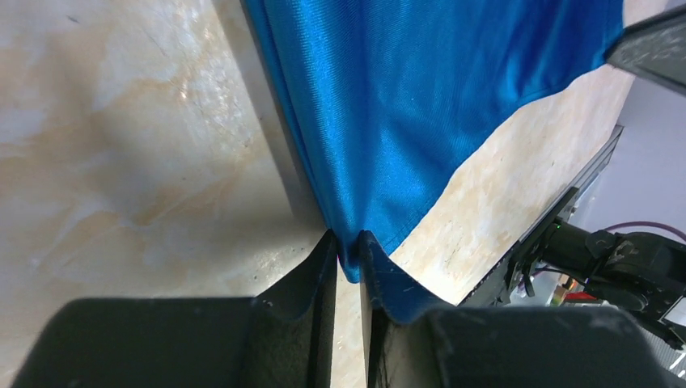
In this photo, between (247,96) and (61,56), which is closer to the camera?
(61,56)

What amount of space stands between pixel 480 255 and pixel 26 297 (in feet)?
1.075

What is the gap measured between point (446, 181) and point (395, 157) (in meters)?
0.055

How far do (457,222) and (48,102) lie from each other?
0.239 m

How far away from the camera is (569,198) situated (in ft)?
1.629

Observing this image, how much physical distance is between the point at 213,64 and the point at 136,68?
1.9 cm

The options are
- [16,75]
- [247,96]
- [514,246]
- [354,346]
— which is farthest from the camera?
[514,246]

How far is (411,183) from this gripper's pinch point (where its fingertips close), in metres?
0.049

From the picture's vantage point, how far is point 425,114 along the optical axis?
164mm

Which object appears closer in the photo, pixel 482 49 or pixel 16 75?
pixel 16 75

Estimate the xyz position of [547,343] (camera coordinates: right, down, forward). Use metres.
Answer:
(0.018, 0.013, 0.031)

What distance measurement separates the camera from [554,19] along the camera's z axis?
0.650 feet

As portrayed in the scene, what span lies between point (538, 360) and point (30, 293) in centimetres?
10.9

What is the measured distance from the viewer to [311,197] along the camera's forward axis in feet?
0.459

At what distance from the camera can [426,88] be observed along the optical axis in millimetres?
159

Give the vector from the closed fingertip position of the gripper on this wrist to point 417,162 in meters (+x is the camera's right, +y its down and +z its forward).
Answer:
(0.034, -0.035, 0.026)

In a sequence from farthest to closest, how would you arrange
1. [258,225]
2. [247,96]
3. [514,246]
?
[514,246]
[258,225]
[247,96]

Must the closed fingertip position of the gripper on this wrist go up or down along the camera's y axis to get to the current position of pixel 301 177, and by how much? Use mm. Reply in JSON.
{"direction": "up", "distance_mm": 26}

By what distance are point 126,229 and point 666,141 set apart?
0.779 metres

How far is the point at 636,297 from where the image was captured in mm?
377

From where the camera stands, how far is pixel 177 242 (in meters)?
0.107

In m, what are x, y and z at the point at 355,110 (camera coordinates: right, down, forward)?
(0.002, -0.031, 0.129)

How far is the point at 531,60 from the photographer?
0.695ft

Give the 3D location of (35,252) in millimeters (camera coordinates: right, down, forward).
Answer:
(-74, 14, 82)

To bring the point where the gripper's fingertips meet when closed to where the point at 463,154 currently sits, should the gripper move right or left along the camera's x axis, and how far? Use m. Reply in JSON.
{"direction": "right", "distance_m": 0.067}

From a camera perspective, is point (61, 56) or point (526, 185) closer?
point (61, 56)

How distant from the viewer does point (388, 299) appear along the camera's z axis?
78mm
